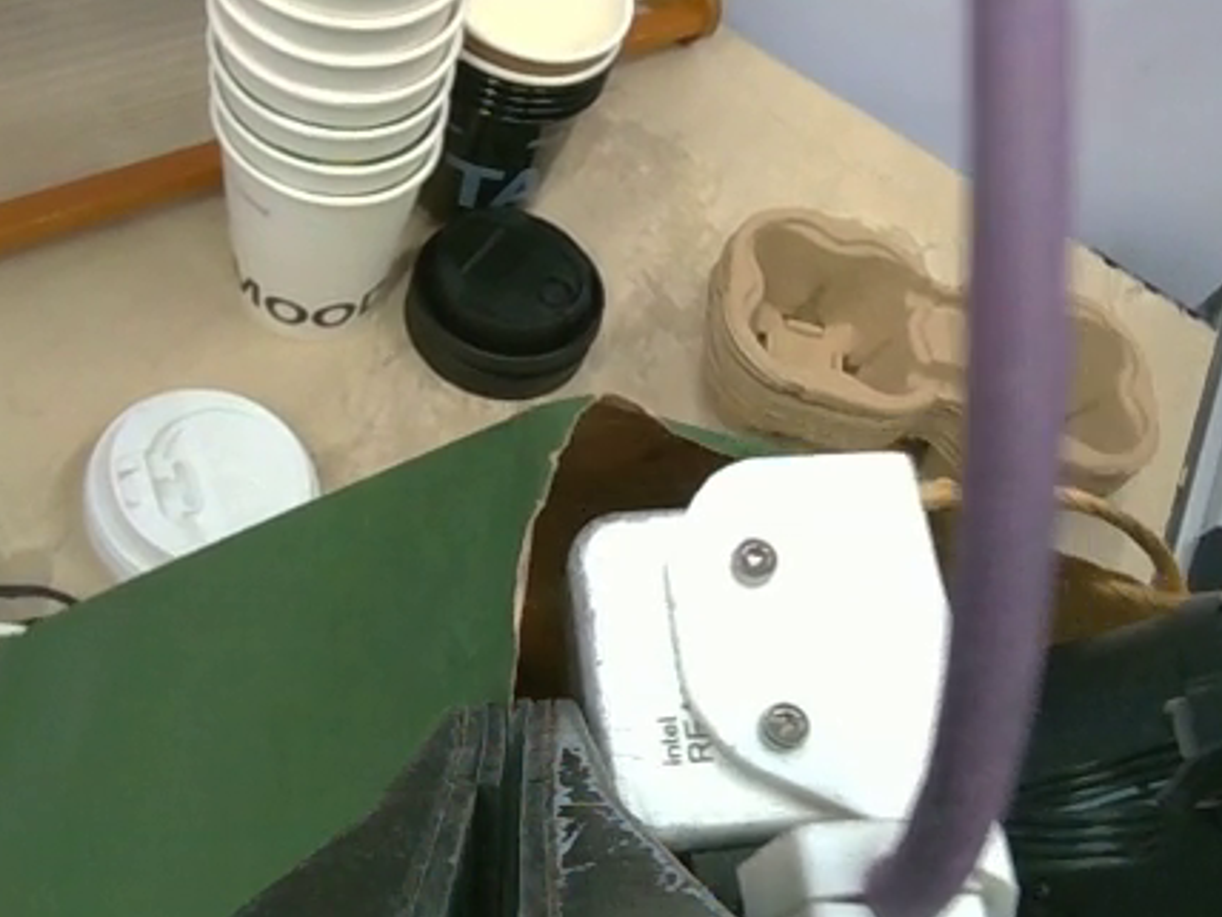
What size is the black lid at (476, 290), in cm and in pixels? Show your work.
Real size ~ 8.6 cm
Edges: (415, 260), (589, 347)
Apparent size = sqrt((589 - 415)**2 + (347 - 260)**2) = 195 px
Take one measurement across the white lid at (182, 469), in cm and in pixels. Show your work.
Real size ~ 8.3 cm
Edges: (87, 509), (288, 425)
Apparent size = sqrt((288 - 87)**2 + (509 - 425)**2) = 218 px
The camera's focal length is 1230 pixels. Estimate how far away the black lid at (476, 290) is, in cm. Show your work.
Distance from the camera = focal length * real size / apparent size = 1230 * 8.6 / 195 = 54.2 cm
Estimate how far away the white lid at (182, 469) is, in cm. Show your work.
Distance from the camera = focal length * real size / apparent size = 1230 * 8.3 / 218 = 46.8 cm
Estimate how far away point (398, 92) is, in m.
0.418
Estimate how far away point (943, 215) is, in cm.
70.5
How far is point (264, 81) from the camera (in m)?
0.409
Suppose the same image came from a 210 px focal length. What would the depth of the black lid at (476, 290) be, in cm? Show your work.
Distance from the camera = focal length * real size / apparent size = 210 * 8.6 / 195 = 9.3 cm
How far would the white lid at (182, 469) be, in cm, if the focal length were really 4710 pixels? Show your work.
Distance from the camera = focal length * real size / apparent size = 4710 * 8.3 / 218 = 179.3 cm
